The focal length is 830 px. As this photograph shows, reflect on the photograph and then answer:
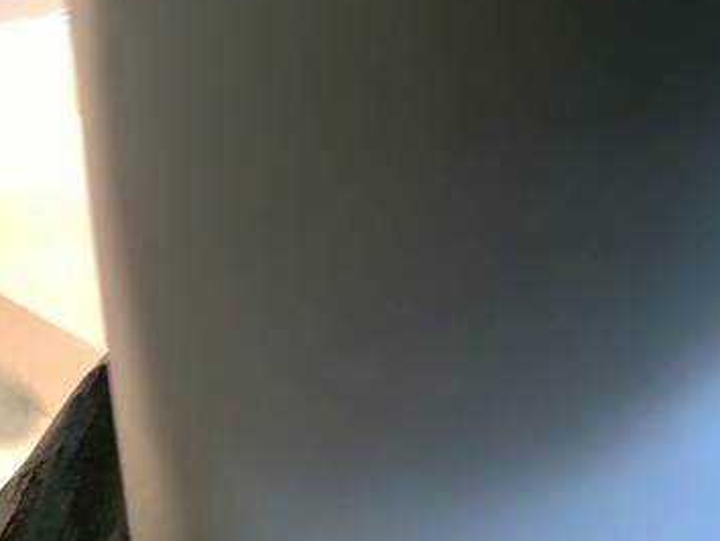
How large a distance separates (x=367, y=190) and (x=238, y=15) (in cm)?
1.3

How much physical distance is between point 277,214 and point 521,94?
0.053 ft

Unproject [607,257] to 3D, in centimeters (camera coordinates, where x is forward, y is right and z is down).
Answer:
(5.0, 1.5, -0.1)

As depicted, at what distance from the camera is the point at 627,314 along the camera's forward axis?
0.052 meters

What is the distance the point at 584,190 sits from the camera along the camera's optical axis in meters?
0.048

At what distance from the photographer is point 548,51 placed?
45 millimetres

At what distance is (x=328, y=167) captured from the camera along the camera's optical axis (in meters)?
0.049

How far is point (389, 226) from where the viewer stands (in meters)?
0.050

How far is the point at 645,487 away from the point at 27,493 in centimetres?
4.7

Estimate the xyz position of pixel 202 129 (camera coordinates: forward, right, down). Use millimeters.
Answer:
(50, -10, -9)

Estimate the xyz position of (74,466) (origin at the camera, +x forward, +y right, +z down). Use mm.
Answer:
(66, -23, 16)

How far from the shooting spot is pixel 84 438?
0.068 metres

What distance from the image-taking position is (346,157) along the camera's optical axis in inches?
1.90

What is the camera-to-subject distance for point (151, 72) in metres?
0.050

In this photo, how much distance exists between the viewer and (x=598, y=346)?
0.053m

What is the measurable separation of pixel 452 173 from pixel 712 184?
0.015m

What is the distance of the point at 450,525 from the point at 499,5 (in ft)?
0.115
